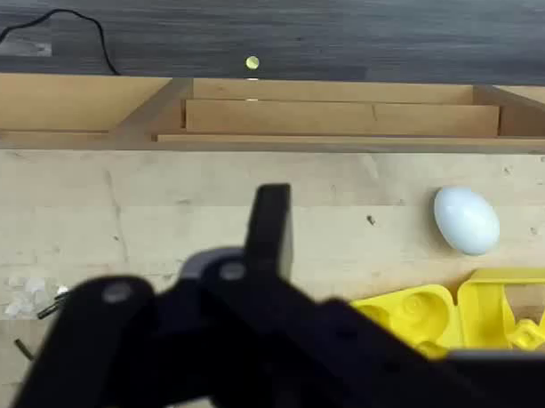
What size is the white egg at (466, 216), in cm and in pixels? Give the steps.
Real size ≈ 5.2 cm
Endpoints: (466, 188), (466, 253)
Apparent size = 253 - 188 = 65 px
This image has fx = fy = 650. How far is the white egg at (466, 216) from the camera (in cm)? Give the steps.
Distance from the camera = focal length × real size / apparent size = 650 × 5.2 / 65 = 52.0 cm
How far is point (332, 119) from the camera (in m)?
1.32
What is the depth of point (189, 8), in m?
1.50
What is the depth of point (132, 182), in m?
0.51
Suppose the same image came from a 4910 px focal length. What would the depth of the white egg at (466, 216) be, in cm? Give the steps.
Distance from the camera = focal length × real size / apparent size = 4910 × 5.2 / 65 = 392.8 cm
